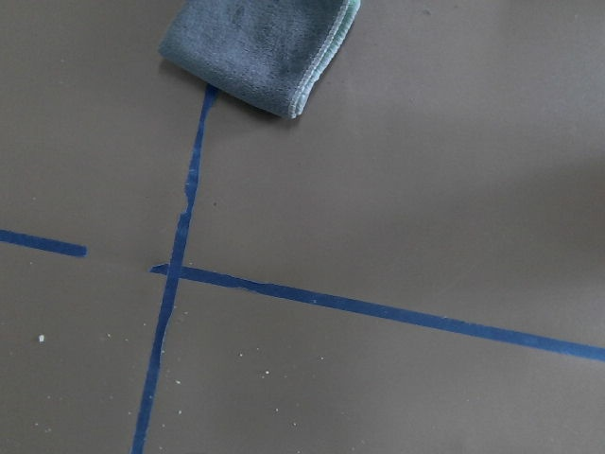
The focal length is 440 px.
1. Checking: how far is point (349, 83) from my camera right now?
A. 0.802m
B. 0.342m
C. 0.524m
B.
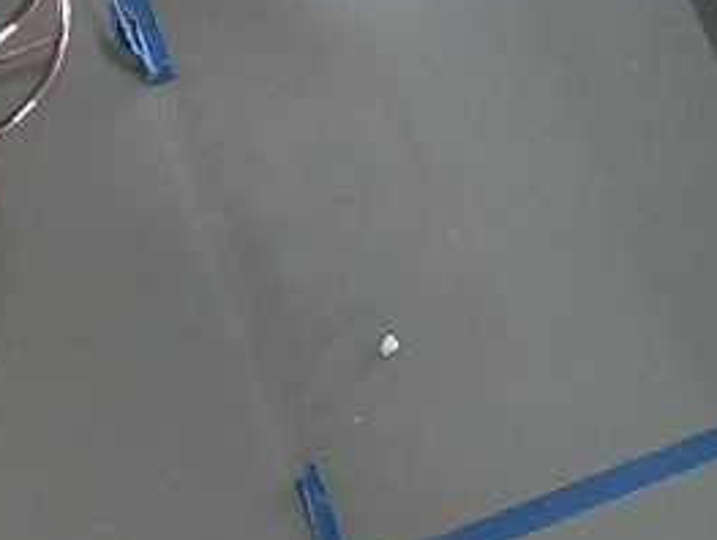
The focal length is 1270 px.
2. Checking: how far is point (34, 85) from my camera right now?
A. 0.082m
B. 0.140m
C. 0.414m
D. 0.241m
C.
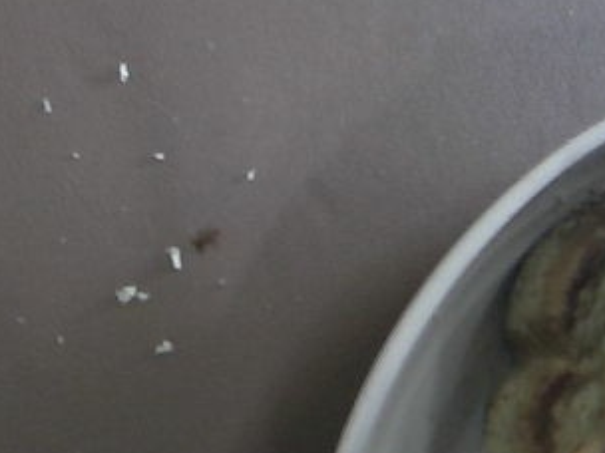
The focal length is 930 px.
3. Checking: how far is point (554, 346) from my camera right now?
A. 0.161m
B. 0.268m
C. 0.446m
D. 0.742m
A.
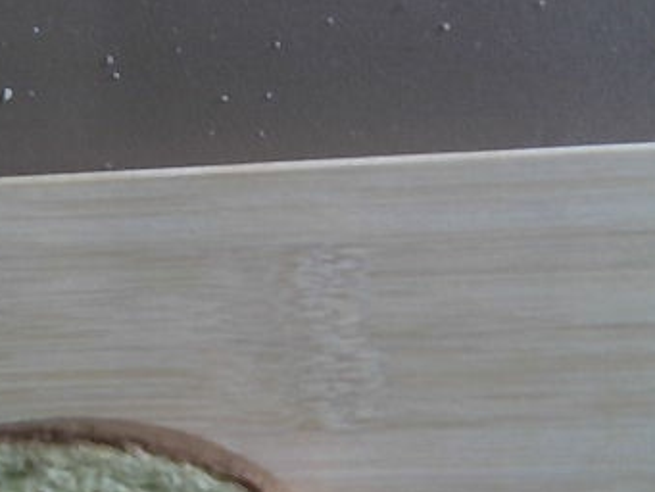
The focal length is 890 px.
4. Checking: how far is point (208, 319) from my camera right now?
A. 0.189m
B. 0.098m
A.
